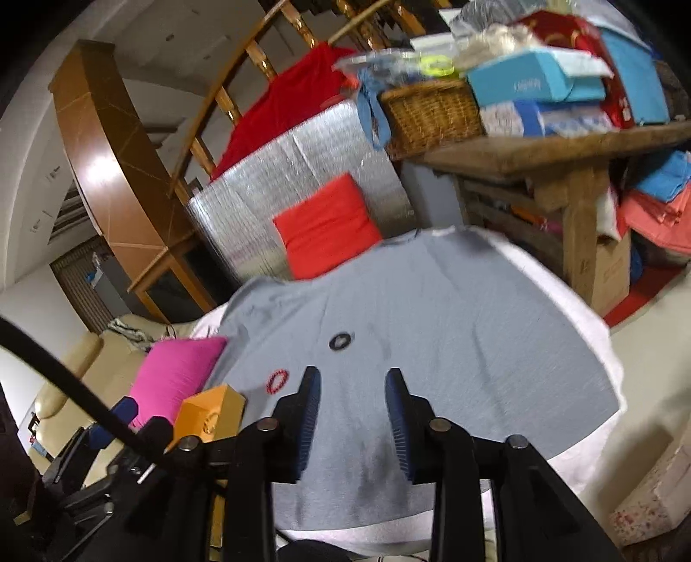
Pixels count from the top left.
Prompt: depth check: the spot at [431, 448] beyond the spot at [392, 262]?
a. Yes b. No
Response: b

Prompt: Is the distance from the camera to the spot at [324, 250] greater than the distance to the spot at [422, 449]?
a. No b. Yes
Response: b

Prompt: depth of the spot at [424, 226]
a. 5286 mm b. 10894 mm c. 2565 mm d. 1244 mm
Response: d

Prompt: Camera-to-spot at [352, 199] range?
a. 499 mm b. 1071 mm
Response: b

